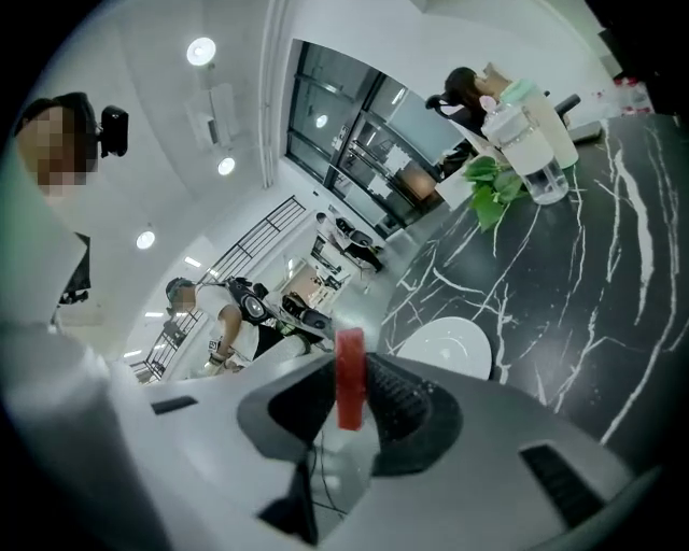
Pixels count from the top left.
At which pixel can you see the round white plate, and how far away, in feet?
x=448, y=347, 0.6 ft

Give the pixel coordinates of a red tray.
I don't see any red tray in this image.

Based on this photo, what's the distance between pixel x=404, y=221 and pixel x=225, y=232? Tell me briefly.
Straight line: 17.5 ft.

